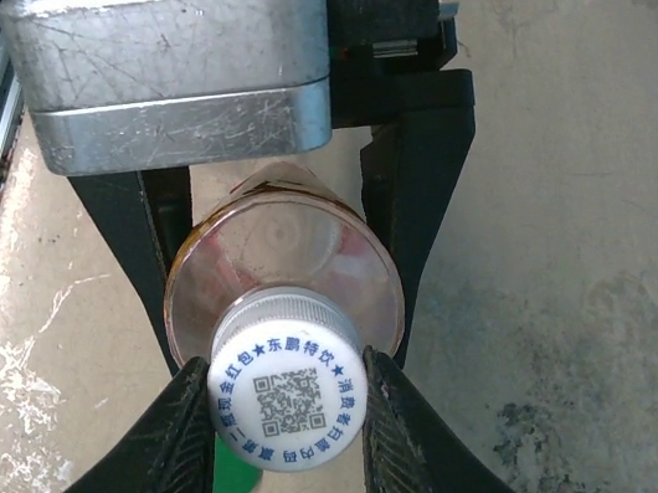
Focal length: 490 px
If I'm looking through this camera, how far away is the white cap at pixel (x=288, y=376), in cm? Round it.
8 cm

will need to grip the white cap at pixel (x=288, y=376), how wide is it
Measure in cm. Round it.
3 cm

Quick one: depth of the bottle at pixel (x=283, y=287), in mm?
96 mm

